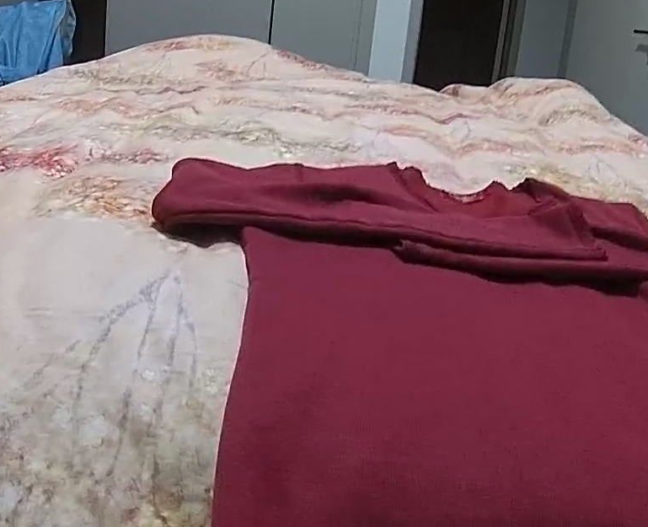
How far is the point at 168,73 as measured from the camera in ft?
4.955

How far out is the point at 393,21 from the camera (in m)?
2.973

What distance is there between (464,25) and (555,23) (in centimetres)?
72.8

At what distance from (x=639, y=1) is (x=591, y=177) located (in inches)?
82.63

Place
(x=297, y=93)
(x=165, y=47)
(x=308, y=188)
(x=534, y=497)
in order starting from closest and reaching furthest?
(x=534, y=497) < (x=308, y=188) < (x=297, y=93) < (x=165, y=47)

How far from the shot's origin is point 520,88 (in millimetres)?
1725

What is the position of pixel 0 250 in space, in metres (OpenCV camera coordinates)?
(-0.212, -0.018, 0.375)

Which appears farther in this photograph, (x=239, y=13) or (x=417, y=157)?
(x=239, y=13)

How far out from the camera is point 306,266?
38.8 centimetres

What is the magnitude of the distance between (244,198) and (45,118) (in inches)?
22.93

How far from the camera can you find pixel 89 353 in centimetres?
28.5

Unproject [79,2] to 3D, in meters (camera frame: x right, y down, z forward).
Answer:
(-1.286, -1.485, 3.023)

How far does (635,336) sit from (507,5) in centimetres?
454.9

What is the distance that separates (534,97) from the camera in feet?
5.244

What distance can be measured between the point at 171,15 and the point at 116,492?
3.097m

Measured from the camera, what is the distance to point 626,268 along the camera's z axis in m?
0.436

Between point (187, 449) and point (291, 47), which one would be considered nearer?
point (187, 449)

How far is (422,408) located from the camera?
0.871ft

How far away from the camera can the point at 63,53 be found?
101.78 inches

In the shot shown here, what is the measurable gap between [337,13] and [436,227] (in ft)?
9.108

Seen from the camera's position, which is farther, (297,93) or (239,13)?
(239,13)

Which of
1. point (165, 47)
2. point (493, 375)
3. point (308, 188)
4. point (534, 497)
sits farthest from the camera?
point (165, 47)

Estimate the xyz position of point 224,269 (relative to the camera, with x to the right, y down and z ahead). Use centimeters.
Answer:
(-6.1, 0.3, 38.6)
